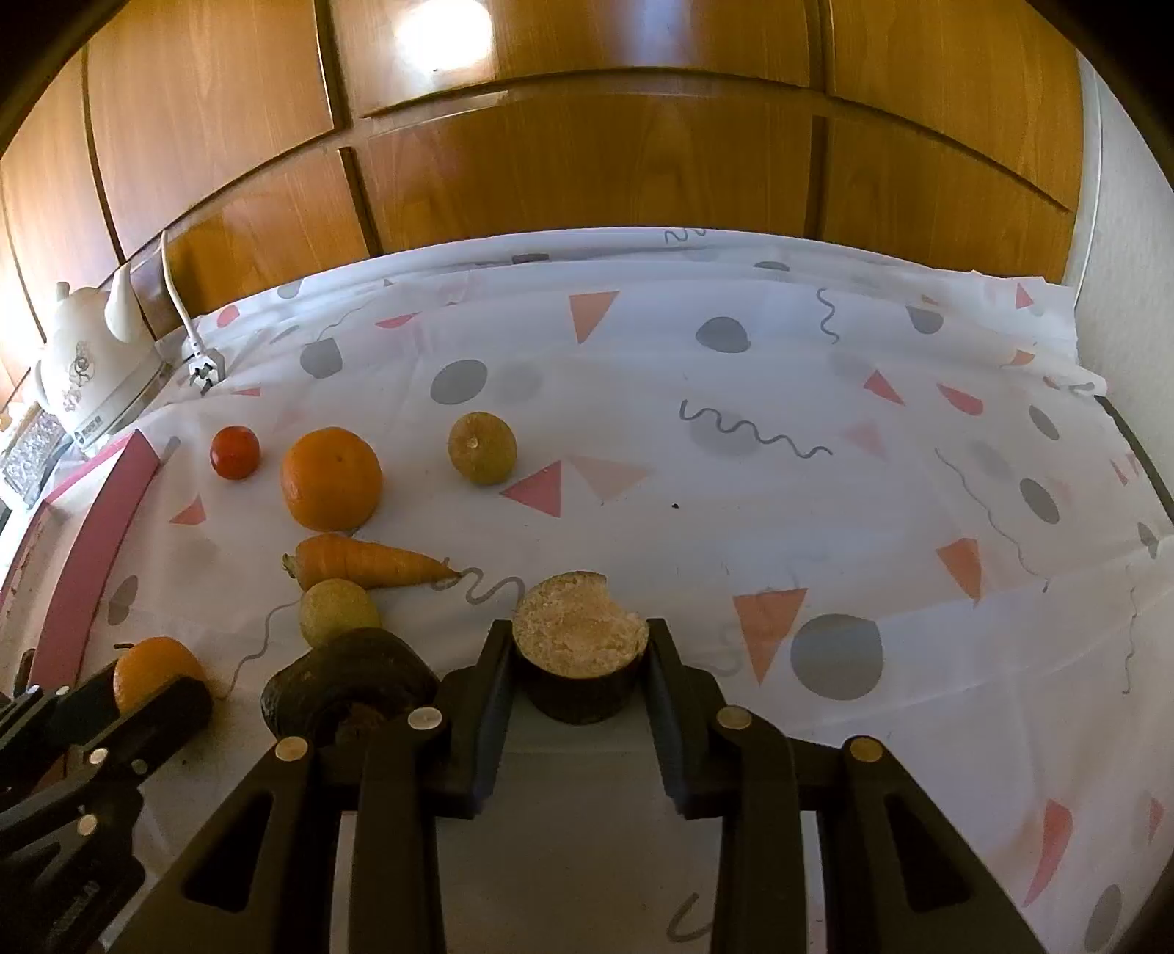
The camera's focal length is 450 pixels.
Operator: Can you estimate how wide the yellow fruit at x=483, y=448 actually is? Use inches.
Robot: approximately 1.1 inches
